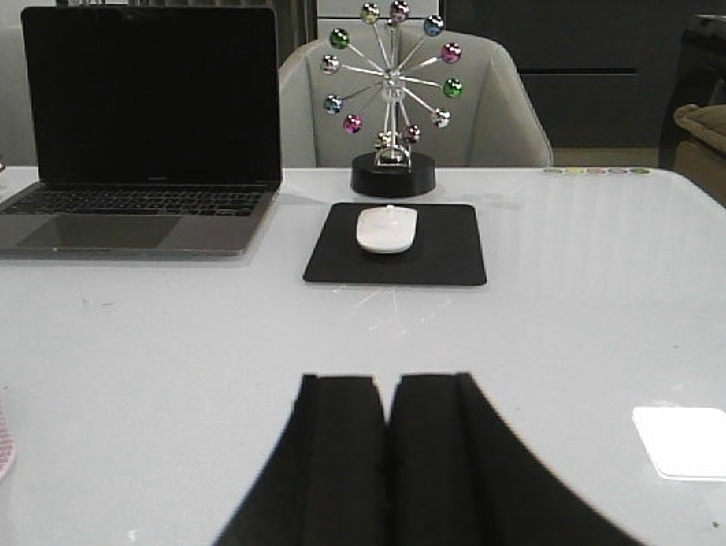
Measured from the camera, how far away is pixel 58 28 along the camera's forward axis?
0.779 m

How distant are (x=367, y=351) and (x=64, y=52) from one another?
0.555 m

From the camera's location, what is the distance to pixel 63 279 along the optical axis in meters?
0.606

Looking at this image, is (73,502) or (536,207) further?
(536,207)

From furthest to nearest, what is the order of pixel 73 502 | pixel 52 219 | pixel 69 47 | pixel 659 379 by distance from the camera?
pixel 69 47, pixel 52 219, pixel 659 379, pixel 73 502

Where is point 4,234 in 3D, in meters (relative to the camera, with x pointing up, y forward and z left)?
(0.039, 0.681, 0.356)

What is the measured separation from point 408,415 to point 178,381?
0.381 metres

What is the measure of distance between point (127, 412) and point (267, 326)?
12.6 cm

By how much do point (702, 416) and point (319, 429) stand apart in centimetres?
38.7

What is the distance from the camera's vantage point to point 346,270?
608mm

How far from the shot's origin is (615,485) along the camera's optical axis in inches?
14.45

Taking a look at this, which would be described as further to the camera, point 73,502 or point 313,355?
point 313,355

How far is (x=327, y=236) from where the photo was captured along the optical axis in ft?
2.239

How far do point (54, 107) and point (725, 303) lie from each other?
74.5 centimetres

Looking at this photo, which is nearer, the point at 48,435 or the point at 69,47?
the point at 48,435

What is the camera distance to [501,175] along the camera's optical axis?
85.5cm

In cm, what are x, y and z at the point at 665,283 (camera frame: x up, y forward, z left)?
(-0.9, 57.6, -25.9)

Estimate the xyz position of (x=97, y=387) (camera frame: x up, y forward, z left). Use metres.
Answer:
(-0.076, 0.457, 0.176)

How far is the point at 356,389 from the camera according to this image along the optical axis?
11.2cm

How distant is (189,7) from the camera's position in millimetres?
764

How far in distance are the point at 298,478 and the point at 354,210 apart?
0.669m

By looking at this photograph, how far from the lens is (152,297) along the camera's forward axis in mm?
573

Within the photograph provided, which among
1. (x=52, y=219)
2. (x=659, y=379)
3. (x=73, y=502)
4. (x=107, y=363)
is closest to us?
(x=73, y=502)
